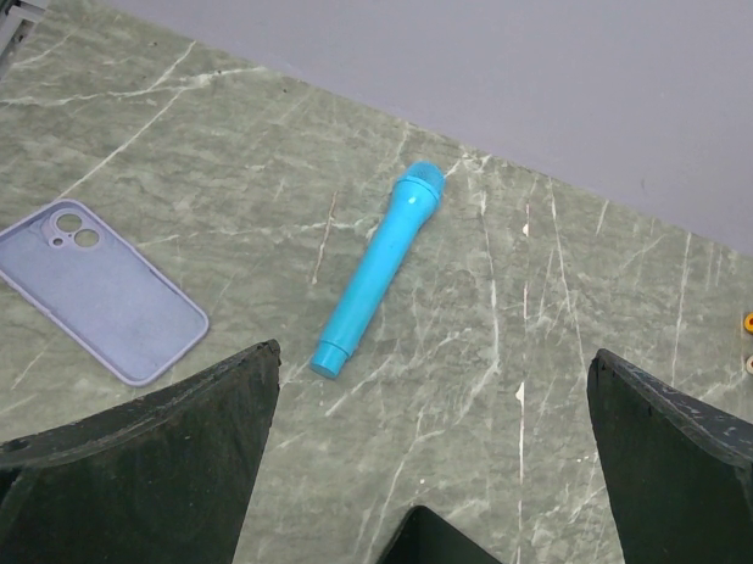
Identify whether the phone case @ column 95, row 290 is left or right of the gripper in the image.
left
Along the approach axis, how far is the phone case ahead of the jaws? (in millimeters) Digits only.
172
